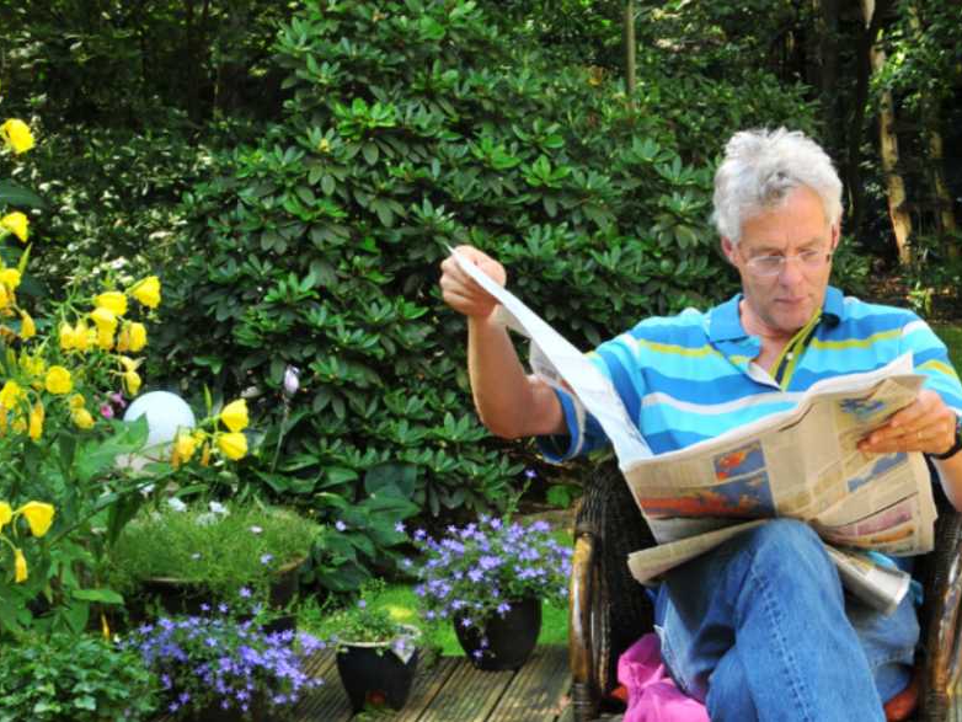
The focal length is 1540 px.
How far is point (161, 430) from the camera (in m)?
4.35
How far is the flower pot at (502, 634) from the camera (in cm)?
351.8
